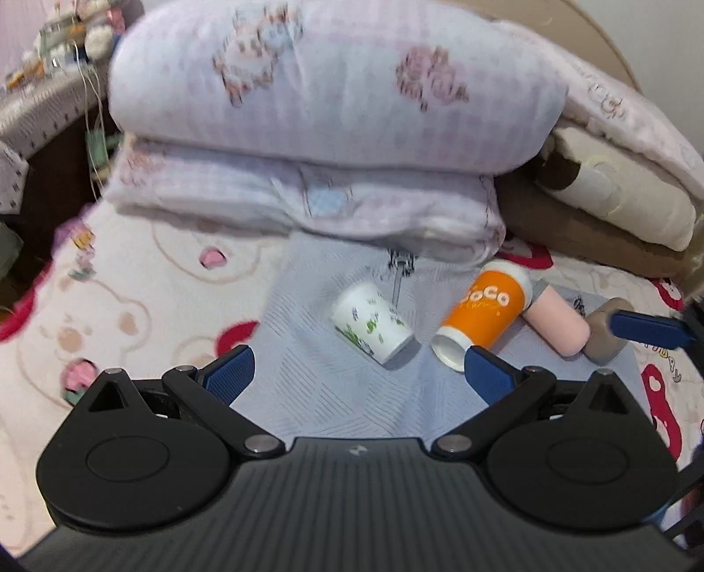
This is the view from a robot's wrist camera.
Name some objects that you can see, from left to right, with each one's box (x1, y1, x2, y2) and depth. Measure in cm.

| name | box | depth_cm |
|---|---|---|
| folded white quilt | [105, 137, 505, 264] | 43.4 |
| folded white quilt | [110, 0, 567, 174] | 31.1 |
| light blue cloth | [231, 233, 648, 446] | 34.3 |
| white paper cup | [331, 282, 414, 364] | 34.6 |
| orange paper cup | [431, 260, 532, 372] | 36.9 |
| brown pillow | [495, 168, 688, 278] | 53.4 |
| pink cup | [523, 280, 590, 357] | 38.6 |

